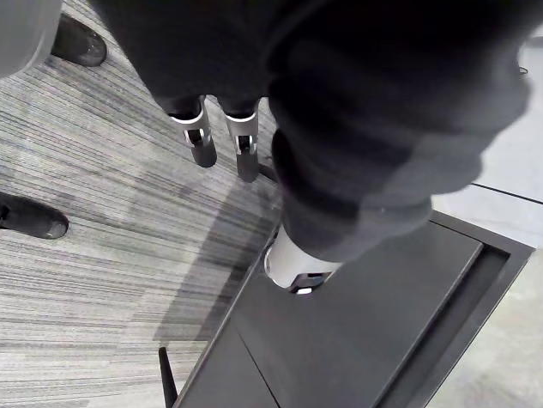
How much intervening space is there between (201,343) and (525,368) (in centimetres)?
86.9

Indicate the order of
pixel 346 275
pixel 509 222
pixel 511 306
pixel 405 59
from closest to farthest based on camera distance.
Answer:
pixel 405 59 → pixel 511 306 → pixel 346 275 → pixel 509 222

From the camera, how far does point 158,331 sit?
776 millimetres

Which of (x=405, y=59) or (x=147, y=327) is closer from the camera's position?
(x=405, y=59)

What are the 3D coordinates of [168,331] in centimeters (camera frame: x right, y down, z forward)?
(-31.3, 39.0, 79.5)

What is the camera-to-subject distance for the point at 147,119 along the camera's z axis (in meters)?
0.563

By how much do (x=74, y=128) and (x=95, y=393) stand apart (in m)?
0.740

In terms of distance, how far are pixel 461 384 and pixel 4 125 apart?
756mm

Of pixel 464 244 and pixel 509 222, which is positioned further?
pixel 509 222

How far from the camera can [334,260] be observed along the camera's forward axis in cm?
10.5

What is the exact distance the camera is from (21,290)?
1.836ft

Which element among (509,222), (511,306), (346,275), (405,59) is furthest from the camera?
(509,222)

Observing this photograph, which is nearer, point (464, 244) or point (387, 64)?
point (387, 64)

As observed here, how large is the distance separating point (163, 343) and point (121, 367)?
12.1cm

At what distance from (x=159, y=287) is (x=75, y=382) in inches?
13.21

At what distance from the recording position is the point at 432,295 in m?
0.304

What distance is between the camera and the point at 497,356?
0.249 m

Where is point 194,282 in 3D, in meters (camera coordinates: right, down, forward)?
(-0.229, 0.233, 0.778)

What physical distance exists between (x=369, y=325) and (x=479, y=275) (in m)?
0.145

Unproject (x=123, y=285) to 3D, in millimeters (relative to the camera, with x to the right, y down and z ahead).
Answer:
(-375, 207, 668)

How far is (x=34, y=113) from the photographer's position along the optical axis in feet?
1.547

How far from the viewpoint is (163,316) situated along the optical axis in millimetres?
766

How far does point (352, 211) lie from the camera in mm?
73
